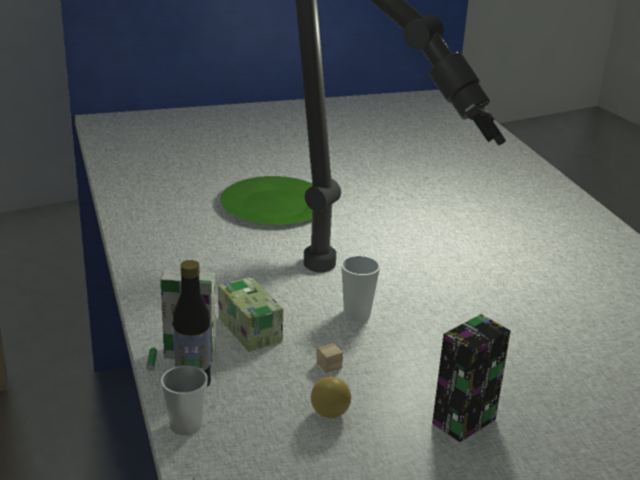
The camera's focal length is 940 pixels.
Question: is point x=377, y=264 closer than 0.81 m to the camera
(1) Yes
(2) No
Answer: 2

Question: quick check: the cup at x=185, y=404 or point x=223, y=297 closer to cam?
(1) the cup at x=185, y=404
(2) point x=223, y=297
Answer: 1

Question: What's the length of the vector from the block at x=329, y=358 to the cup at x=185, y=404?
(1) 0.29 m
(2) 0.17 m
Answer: 1

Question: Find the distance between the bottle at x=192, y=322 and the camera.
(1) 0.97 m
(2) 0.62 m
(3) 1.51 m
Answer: 3

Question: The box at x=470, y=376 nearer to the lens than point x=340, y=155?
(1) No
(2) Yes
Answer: 2

